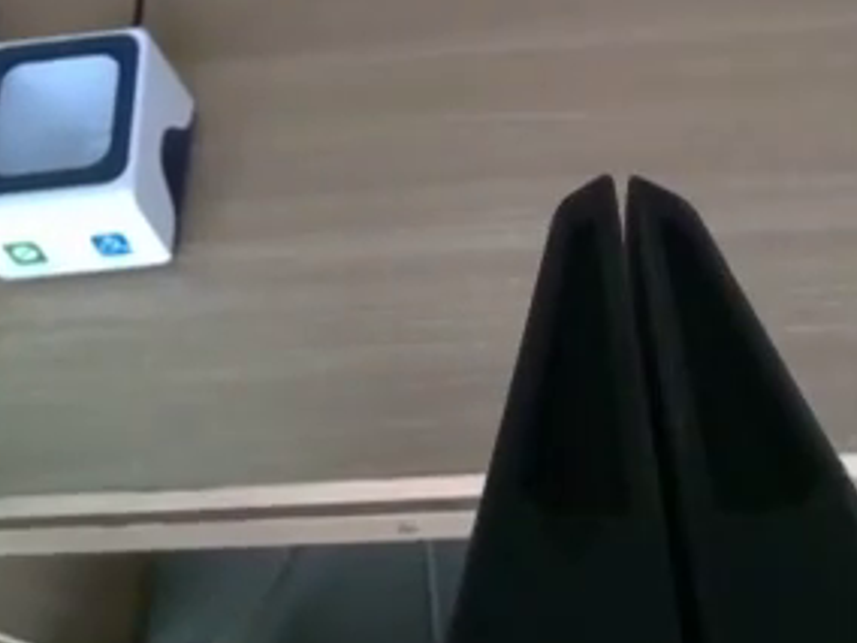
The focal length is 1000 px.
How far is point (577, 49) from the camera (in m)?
0.571
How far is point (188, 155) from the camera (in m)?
0.549
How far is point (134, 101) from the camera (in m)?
0.496
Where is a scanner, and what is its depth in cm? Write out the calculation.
Location: (64, 155)
Edge pixels: (73, 37), (73, 273)
Size in the image = 273 - 37 = 236 px
Physical size ≈ 12.2 cm
Depth = focal length · physical size / size in the image = 1000 · 12.2 / 236 = 51.7 cm
